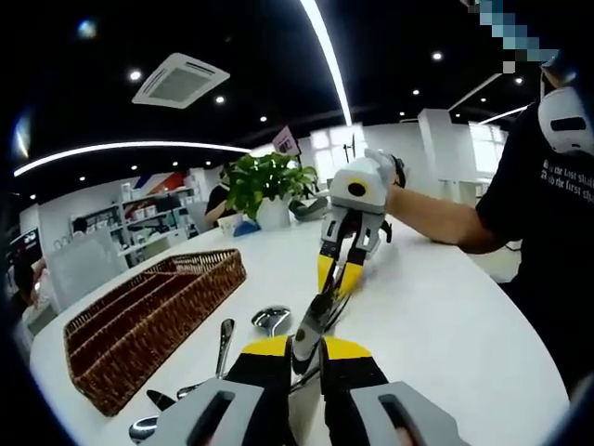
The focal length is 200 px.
When you look at this photo, can you tell me which of the two, point x=358, y=78 or point x=298, y=180, is positioned farther away from the camera that took it? Reply in plain English.
=> For point x=358, y=78 versus point x=298, y=180, the deeper object is point x=358, y=78.
What is the distance between the camera and point x=407, y=138? Reply in plain English.
=> In camera coordinates, point x=407, y=138 has a depth of 3.87m.
Looking at this photo, is point x=407, y=129 or point x=377, y=173 farther from where the picture was taken? Reply in plain English.
=> As for point x=407, y=129 and point x=377, y=173, the farther away is point x=407, y=129.
